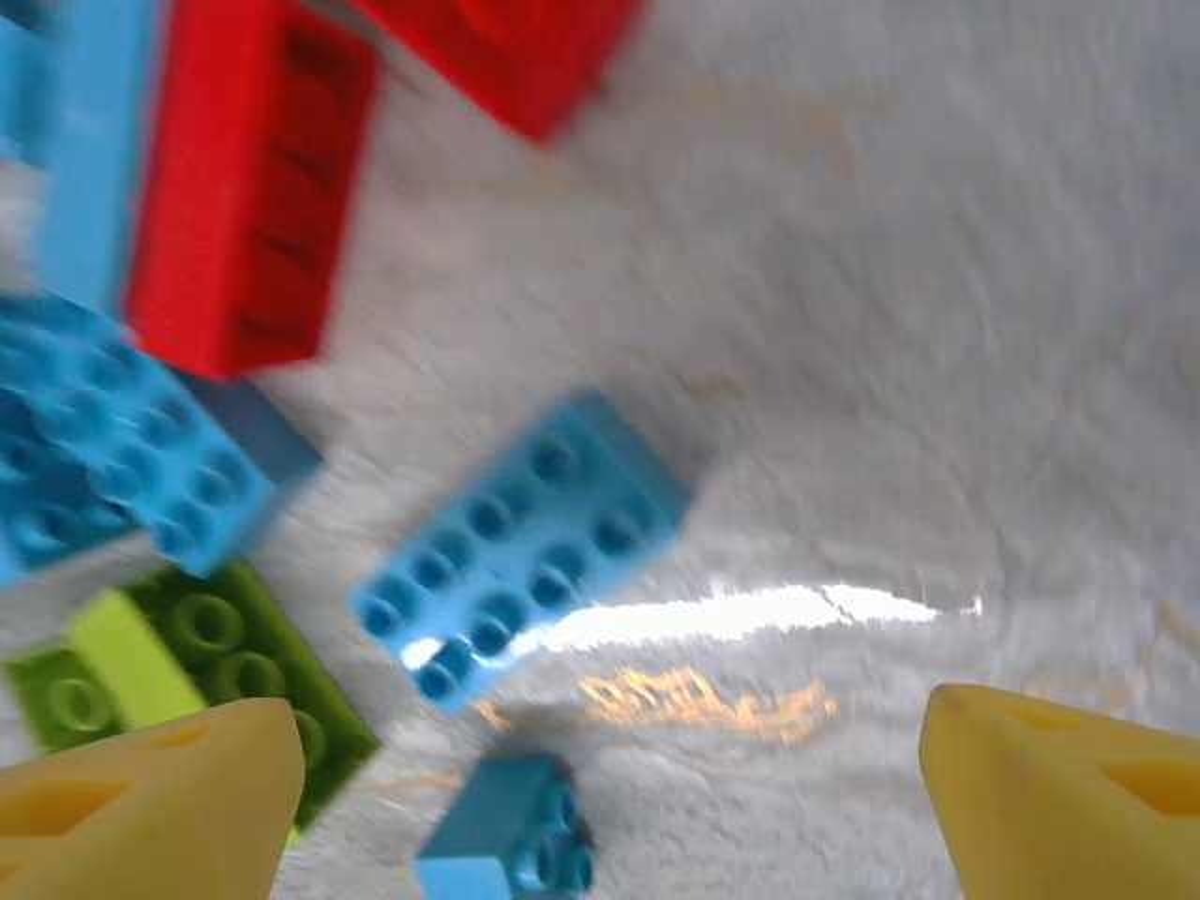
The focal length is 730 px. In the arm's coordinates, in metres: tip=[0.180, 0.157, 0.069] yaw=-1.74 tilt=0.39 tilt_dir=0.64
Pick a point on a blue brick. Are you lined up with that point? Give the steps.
Blue brick: pixel (525, 563)
Where the gripper would land: (688, 577)
Offset right in the image ≈ -0.026 m
Offset up in the image ≈ 0.008 m
Image right, in the arm's axes = (cos(yaw), sin(yaw)) = (cos(-1.74), sin(-1.74)) = (-0.168, -0.986)
Image up, in the arm's axes = (-sin(yaw), cos(yaw)) = (0.986, -0.168)
Move = offset right * image right + offset up * image up = -0.026 * (-0.168, -0.986) + 0.008 * (0.986, -0.168) = (0.012, 0.024) m
Goal = tip + move = (0.180, 0.157) + (0.012, 0.024) = (0.192, 0.181) m
Length of the move = sqrt(0.012^2 + 0.024^2) = 0.027 m
Lined up (within 0.02 m)? 0.027 >= 0.02, so no
